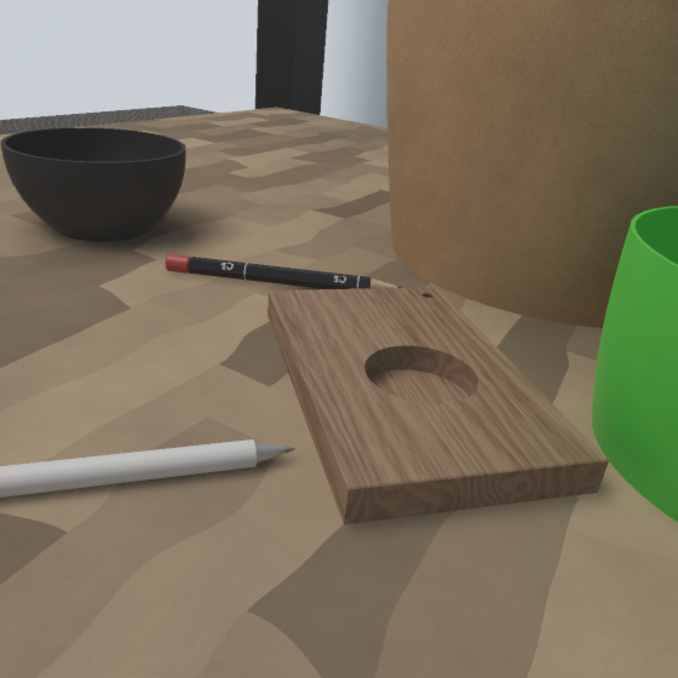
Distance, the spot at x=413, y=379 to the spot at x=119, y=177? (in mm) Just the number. 206
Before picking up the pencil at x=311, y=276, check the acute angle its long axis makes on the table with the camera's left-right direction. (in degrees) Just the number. 5
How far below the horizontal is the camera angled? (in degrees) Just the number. 27
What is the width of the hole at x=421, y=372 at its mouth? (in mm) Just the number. 45
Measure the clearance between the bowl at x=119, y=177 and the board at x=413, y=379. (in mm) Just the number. 115
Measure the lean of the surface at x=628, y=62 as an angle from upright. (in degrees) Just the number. 6
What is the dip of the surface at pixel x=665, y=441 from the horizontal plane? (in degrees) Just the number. 83
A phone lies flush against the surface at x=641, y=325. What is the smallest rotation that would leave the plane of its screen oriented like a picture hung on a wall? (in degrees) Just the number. 3
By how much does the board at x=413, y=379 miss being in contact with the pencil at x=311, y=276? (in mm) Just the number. 17
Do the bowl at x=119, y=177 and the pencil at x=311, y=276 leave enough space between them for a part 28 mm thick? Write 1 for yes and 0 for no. 1
